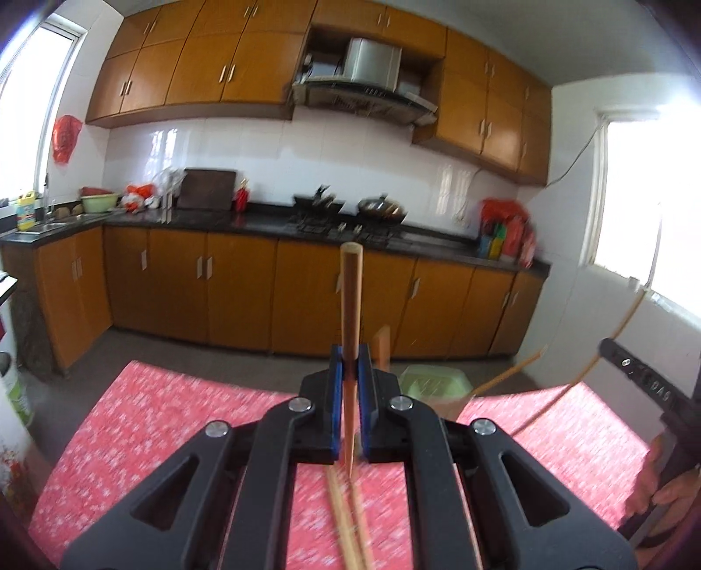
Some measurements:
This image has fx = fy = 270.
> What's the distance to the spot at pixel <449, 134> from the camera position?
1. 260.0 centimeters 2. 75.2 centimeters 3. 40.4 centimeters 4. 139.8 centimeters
4
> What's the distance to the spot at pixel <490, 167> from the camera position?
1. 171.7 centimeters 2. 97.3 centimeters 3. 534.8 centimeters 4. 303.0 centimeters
1
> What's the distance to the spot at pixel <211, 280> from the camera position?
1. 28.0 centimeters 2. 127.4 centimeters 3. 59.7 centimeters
2
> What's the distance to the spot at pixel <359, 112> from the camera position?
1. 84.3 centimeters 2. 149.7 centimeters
2
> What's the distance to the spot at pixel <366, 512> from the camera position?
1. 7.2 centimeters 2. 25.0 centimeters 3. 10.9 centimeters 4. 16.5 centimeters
2
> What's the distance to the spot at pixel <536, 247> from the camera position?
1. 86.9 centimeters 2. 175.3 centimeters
2
